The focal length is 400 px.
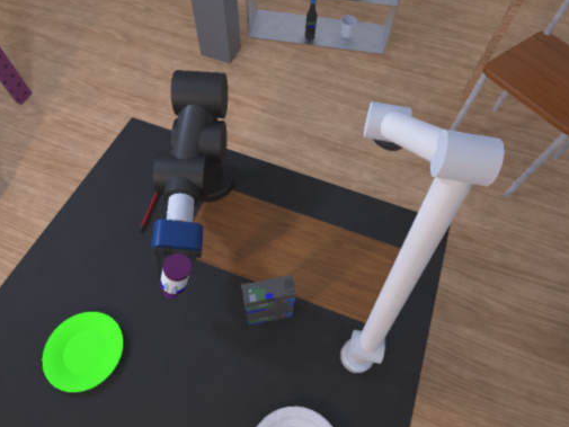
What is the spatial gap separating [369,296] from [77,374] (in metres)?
0.66

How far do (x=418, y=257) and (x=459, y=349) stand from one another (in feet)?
3.81

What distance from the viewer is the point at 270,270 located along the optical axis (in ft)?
3.14

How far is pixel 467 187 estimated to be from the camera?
1.424ft

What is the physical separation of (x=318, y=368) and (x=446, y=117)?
165.4cm

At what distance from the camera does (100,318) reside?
878 mm

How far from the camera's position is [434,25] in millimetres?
2426

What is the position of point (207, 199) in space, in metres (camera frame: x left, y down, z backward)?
(0.199, -0.035, -1.033)

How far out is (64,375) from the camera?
0.82 meters

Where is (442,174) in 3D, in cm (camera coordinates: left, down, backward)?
(-16.7, -4.2, -41.8)

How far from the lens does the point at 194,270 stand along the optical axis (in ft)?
3.13

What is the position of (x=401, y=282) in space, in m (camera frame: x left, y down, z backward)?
(-0.170, 0.100, -0.572)

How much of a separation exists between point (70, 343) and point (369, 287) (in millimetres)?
679

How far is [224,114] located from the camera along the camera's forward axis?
3.013 ft

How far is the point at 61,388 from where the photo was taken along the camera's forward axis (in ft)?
2.64

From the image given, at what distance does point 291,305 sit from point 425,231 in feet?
1.34

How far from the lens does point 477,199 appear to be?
1.81 meters
